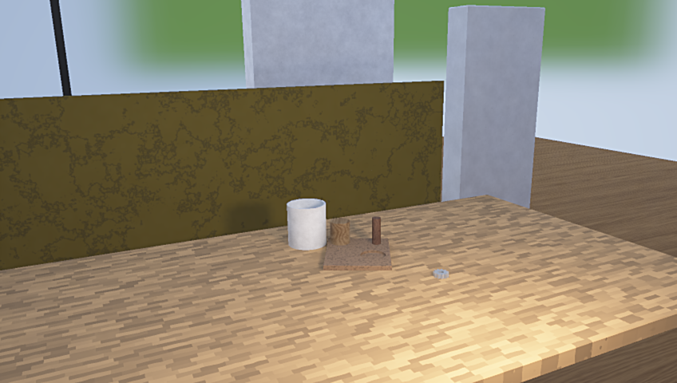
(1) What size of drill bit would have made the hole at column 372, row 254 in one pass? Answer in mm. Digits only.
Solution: 53
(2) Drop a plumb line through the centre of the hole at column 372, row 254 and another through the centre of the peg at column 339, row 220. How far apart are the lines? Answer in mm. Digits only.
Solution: 106
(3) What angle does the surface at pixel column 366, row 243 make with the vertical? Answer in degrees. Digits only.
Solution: 90
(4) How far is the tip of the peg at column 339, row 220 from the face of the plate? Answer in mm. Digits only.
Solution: 49
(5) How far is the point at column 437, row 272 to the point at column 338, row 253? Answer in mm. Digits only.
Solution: 216
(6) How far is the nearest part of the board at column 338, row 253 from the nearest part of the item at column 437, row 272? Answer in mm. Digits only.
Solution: 81
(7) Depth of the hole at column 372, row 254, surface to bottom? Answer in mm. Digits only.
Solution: 6
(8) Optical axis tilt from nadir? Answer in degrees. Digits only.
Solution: 76
